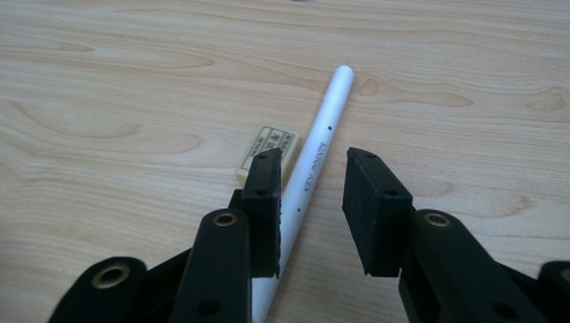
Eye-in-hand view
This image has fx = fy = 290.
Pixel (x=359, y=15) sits 215 millimetres from the camera.
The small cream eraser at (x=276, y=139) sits 148 millimetres from the camera.
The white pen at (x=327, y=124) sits 153 millimetres from the camera.
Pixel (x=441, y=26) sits 202 millimetres from the camera.
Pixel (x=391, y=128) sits 162 millimetres from the camera.
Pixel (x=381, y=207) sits 74 millimetres from the camera.
